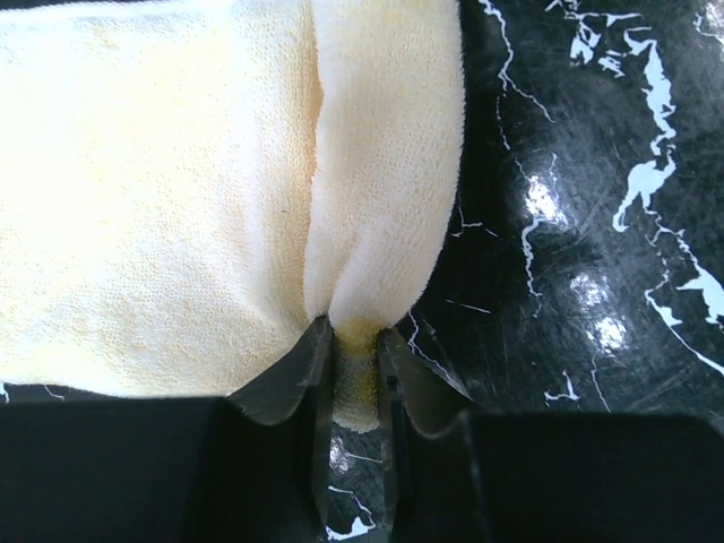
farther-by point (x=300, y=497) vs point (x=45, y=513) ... 0.04 metres
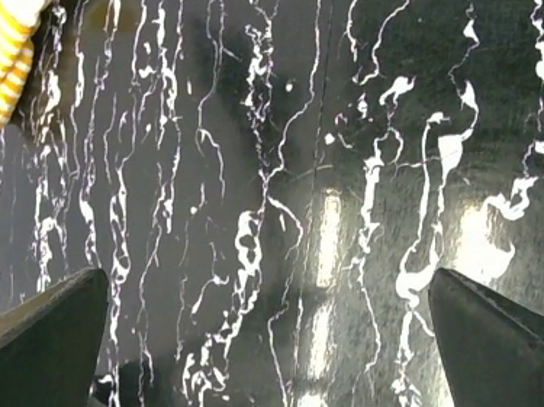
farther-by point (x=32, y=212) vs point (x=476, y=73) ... 0.33 metres
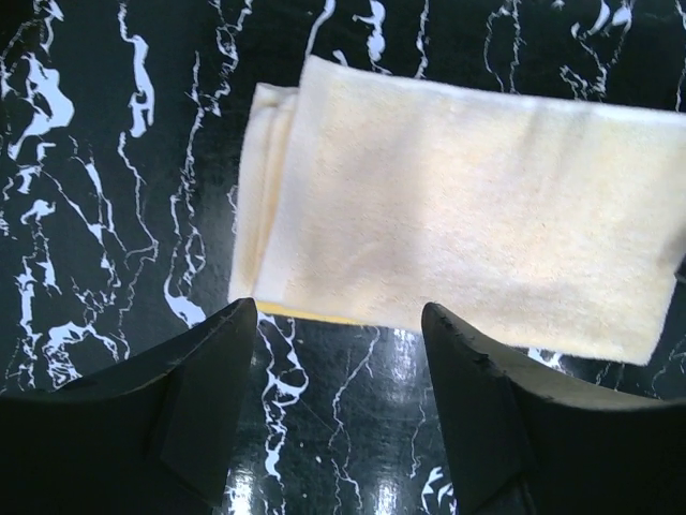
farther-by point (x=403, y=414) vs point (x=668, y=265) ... 0.05 metres
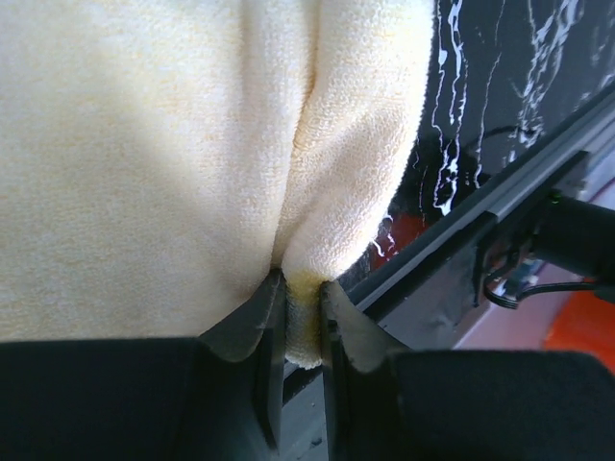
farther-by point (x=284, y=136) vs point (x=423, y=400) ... 0.09 metres
